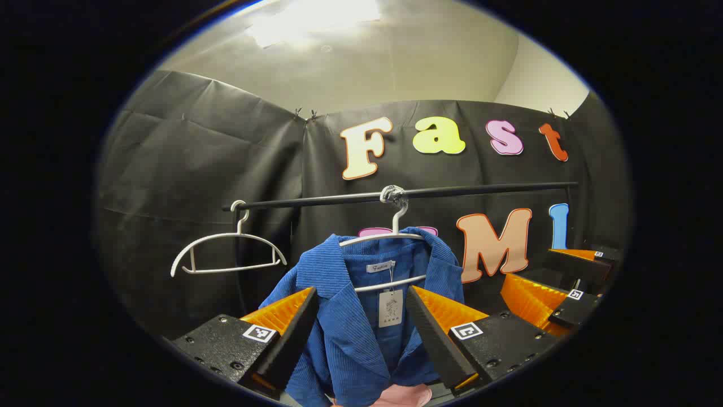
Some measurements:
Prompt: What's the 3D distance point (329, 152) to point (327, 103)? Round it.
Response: About 24 inches.

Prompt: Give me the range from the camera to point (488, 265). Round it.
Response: About 21 inches.

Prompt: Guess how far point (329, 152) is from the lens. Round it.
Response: About 37 inches.

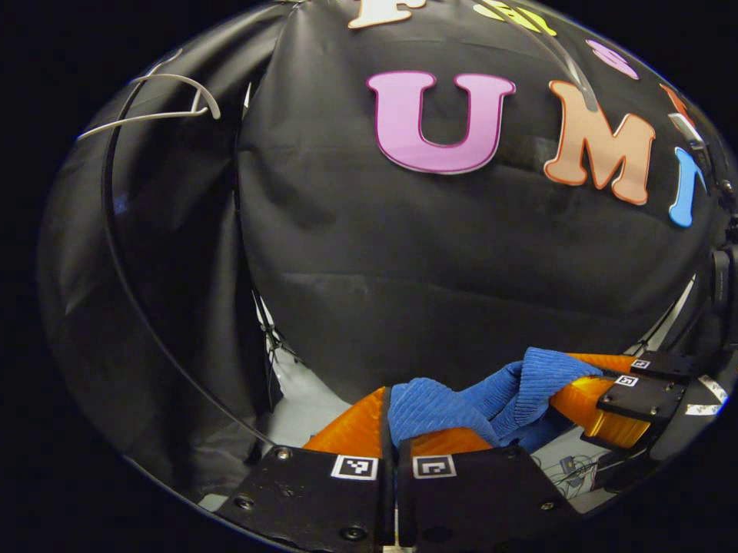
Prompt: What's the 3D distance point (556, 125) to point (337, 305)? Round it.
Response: About 30 inches.

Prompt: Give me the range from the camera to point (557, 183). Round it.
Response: About 15 inches.

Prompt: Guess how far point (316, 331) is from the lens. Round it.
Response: About 28 inches.

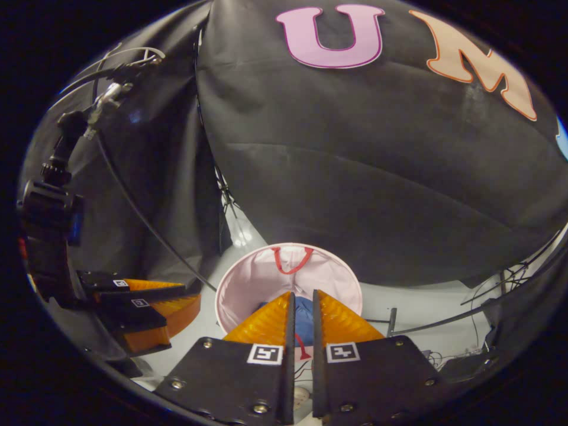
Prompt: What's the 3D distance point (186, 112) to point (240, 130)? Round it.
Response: About 9 inches.

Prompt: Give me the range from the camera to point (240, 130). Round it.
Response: About 22 inches.

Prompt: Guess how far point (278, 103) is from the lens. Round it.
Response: About 18 inches.

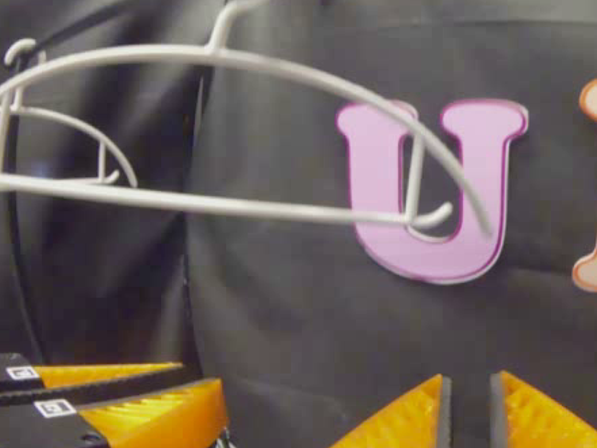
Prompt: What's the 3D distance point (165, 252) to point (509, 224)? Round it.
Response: About 25 inches.

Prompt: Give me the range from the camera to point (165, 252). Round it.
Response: About 33 inches.

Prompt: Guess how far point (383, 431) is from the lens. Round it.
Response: About 4 inches.

